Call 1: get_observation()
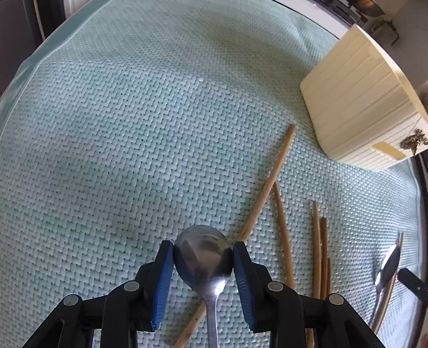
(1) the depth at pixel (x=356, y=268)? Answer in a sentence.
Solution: In this image, the depth of pixel (x=356, y=268) is roughly 18.2 centimetres.
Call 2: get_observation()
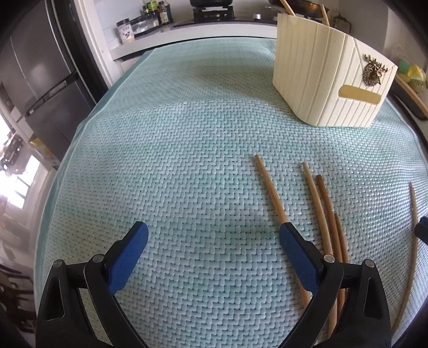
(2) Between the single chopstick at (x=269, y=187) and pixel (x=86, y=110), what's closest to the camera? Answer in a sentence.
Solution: Out of the single chopstick at (x=269, y=187) and pixel (x=86, y=110), closest to the camera is the single chopstick at (x=269, y=187).
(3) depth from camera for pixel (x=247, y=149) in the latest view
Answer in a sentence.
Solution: In camera coordinates, pixel (x=247, y=149) in the latest view has a depth of 16.6 centimetres.
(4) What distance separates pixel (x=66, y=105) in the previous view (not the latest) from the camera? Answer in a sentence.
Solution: Pixel (x=66, y=105) in the previous view (not the latest) sits 14.6 centimetres from the camera.
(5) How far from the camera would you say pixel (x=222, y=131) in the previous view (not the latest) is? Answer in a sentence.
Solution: Judging by eye, pixel (x=222, y=131) in the previous view (not the latest) is 18.3 centimetres from the camera.
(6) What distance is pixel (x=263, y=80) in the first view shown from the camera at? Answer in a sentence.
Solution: Pixel (x=263, y=80) in the first view shown appears at a camera distance of 23.1 centimetres.
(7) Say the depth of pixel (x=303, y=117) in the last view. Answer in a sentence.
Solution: The distance from the camera to pixel (x=303, y=117) in the last view is 17.5 centimetres.
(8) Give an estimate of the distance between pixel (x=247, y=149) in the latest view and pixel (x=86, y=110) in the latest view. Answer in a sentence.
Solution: The direct distance between pixel (x=247, y=149) in the latest view and pixel (x=86, y=110) in the latest view works out to 86.1 centimetres.
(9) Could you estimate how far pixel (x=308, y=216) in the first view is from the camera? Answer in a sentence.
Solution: Relative to the camera, pixel (x=308, y=216) in the first view sits at a depth of 18.1 centimetres.
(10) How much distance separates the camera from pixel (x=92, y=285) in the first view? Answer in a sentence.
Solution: From the lens, pixel (x=92, y=285) in the first view is about 10.9 centimetres away.
